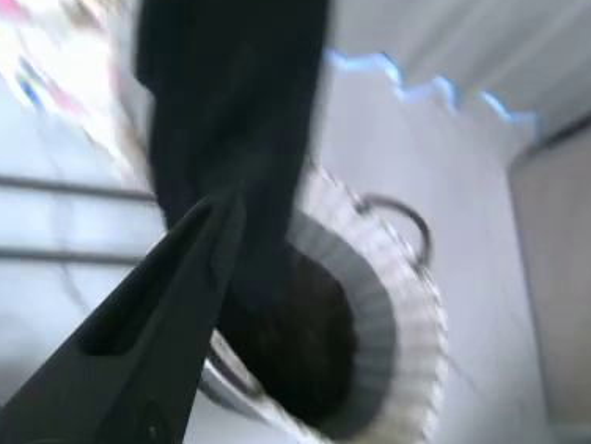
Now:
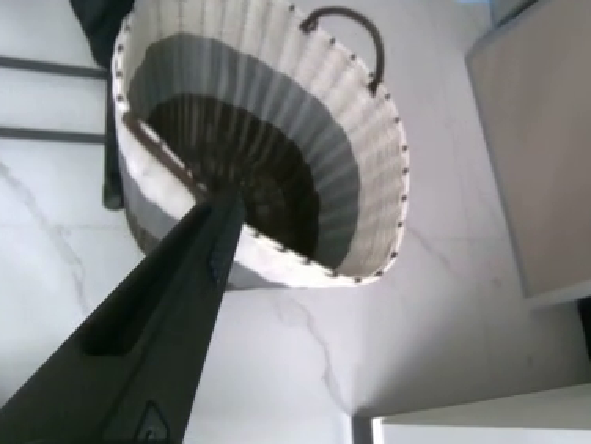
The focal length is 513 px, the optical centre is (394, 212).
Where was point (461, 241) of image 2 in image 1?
[490, 364]
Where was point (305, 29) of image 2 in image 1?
[359, 211]
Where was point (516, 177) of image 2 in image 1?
[549, 300]
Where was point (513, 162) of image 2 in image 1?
[547, 286]
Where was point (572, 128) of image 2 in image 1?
out of view
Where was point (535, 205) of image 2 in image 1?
[566, 332]
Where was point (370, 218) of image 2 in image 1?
[404, 383]
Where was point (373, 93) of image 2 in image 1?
[416, 270]
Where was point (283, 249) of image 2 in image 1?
[323, 440]
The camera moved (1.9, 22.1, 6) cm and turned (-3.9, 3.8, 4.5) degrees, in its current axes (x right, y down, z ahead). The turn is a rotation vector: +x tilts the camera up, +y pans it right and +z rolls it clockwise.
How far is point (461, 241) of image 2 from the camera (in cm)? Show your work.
Match in image 1: (490, 364)
Lens distortion: small
Without the rotation = (490, 364) rotated by (3.9, -3.8, -4.5) degrees = (464, 319)
Shift in y = 319 − 241 = 78 px
Pixels from centre = 319 − 212 = 107 px
Depth = (focal length × move down − pixels from centre × move ahead) / shift = (513 × 22.1 − 107 × 6) / 78 = (11337.3 − 642) / 78 = 10695.3 / 78 = 137.1 cm
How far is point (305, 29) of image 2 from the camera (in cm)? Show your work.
Match in image 1: (359, 211)
Lens distortion: small
Without the rotation = (359, 211) rotated by (3.9, -3.8, -4.5) degrees = (323, 180)
Shift in y = 180 − 29 = 151 px
Pixels from centre = 180 − 212 = -32 px
Depth = (focal length × move down − pixels from centre × move ahead) / shift = (513 × 22.1 − (-32) × 6) / 151 = (11337.3 − (-192)) / 151 = 11529.3 / 151 = 76.4 cm
